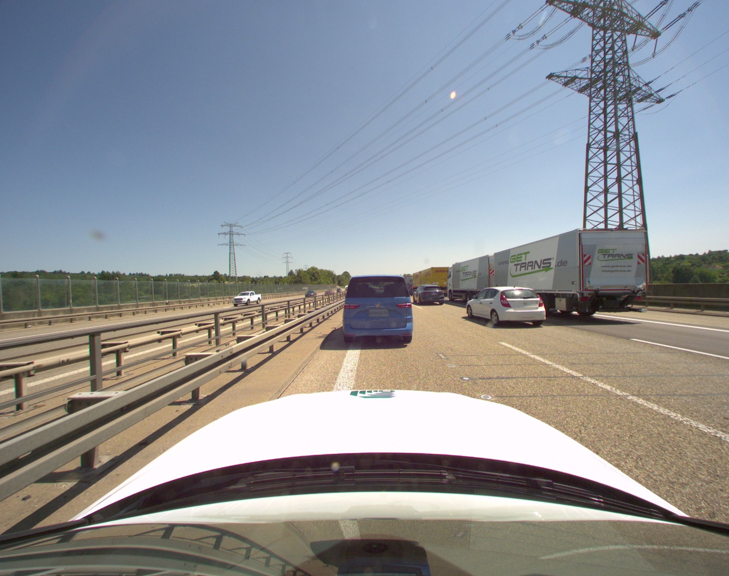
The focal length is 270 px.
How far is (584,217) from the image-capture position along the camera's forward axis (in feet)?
156

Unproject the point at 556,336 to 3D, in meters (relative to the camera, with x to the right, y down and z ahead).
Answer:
(5.64, 1.40, 8.00)

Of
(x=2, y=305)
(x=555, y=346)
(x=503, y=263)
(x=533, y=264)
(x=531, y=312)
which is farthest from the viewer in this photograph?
(x=2, y=305)

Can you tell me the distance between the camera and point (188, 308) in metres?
34.6

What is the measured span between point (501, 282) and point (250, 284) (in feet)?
159

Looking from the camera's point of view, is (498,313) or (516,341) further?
(498,313)

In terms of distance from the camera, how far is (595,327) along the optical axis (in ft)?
30.5

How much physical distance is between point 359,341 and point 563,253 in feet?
32.4

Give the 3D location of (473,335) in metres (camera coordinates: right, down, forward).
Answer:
(3.38, 1.45, 8.43)

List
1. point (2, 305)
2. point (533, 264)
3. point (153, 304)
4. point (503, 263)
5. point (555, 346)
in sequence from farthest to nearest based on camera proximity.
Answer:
point (153, 304)
point (2, 305)
point (503, 263)
point (533, 264)
point (555, 346)

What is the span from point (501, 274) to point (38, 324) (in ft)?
104

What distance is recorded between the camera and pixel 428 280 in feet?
128

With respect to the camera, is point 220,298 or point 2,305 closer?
point 2,305

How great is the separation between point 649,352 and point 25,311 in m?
32.2

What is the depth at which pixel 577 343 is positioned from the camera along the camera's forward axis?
692 centimetres

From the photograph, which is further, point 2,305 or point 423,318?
point 2,305

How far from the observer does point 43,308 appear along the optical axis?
794 inches

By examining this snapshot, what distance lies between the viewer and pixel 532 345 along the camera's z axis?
22.7 feet

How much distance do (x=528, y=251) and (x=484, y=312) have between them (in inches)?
204

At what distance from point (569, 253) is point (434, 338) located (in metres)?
7.57

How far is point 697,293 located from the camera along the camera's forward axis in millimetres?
13999

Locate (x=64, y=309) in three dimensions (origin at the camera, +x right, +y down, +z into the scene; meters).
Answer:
(-23.07, 1.63, 21.51)

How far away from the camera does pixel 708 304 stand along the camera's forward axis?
12573mm
